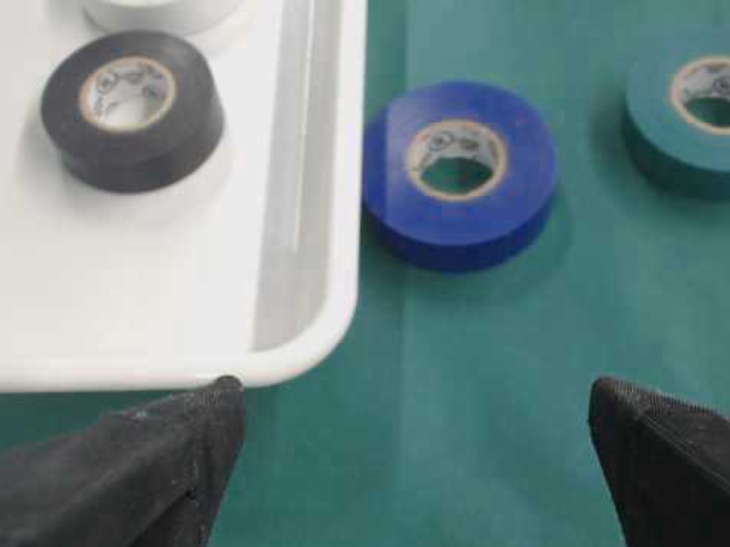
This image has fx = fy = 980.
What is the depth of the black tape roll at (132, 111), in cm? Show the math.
Real size ~ 6.4 cm
Opposite edges: (51, 139), (214, 84)
Apparent size = sqrt((214 - 51)**2 + (139 - 84)**2) = 172 px
Distance from the camera = focal length * real size / apparent size = 980 * 6.4 / 172 = 36.5 cm
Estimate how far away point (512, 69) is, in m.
0.397
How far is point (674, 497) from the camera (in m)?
0.127
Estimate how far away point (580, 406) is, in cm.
32.9
